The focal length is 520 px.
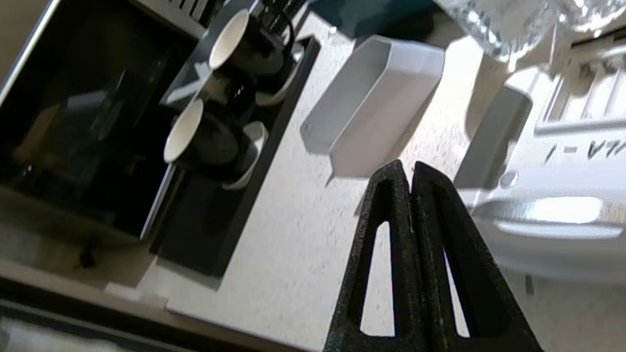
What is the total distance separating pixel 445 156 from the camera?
466mm

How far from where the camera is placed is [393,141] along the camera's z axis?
1.730 ft

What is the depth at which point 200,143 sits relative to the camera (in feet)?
2.312

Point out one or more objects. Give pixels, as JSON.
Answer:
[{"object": "white tray", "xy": [371, 105]}, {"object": "microwave", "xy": [82, 105]}]

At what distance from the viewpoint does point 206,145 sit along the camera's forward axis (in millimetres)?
711
